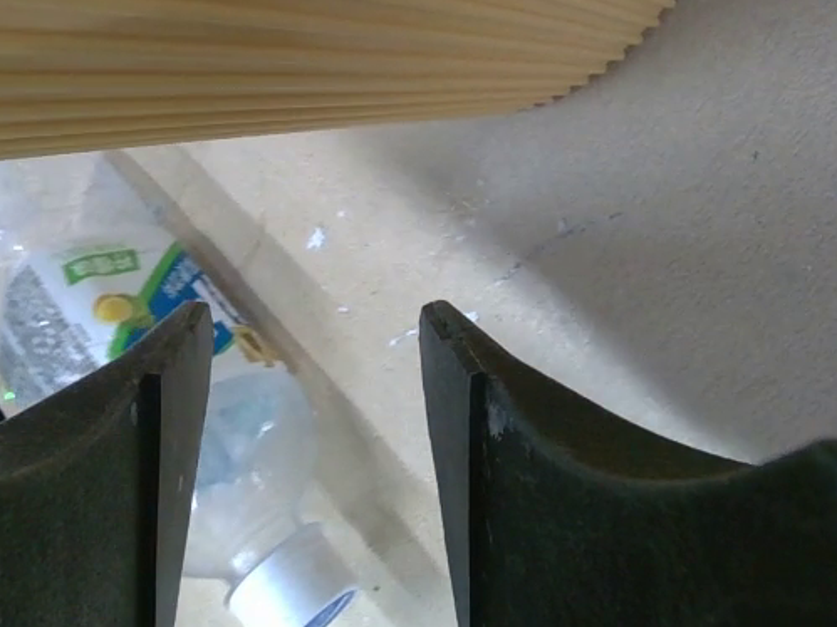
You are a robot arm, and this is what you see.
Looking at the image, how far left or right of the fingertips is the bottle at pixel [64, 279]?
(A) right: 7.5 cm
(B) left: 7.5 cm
B
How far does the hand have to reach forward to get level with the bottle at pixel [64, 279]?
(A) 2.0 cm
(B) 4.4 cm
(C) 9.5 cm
B
